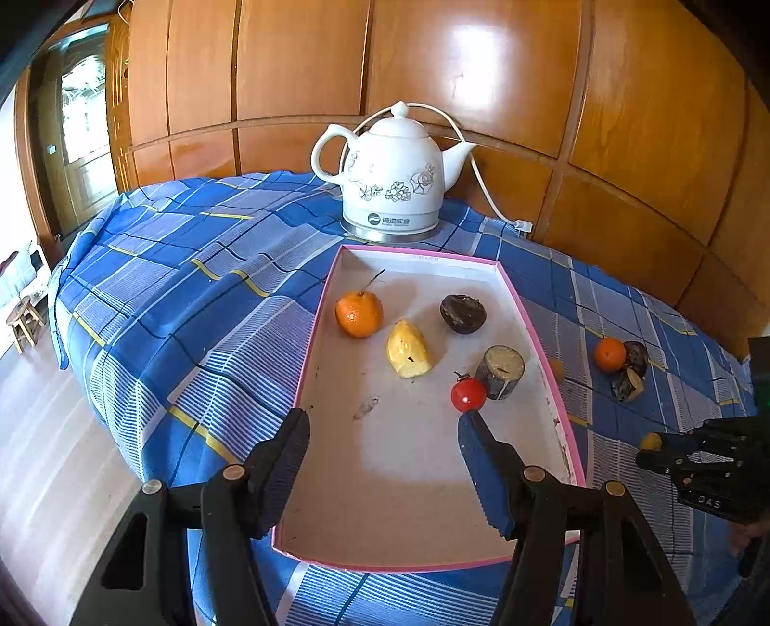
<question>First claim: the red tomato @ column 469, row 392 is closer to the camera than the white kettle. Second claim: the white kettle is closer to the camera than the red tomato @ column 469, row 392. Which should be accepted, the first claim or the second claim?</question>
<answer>The first claim</answer>
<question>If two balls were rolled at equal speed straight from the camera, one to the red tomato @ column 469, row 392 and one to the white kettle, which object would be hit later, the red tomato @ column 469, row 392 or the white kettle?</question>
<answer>The white kettle</answer>
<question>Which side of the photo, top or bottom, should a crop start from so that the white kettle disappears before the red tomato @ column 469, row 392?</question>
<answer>Top</answer>
